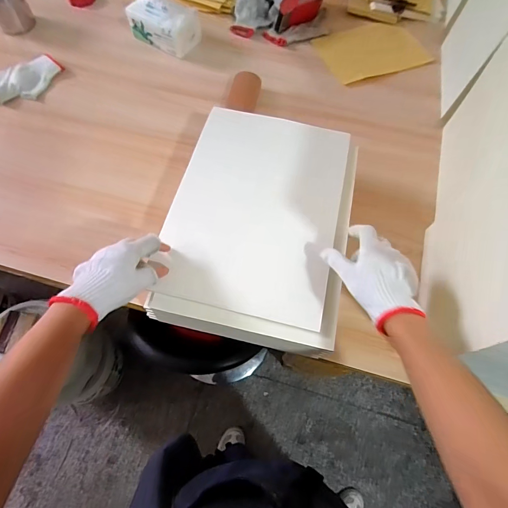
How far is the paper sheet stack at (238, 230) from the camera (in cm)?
56.4
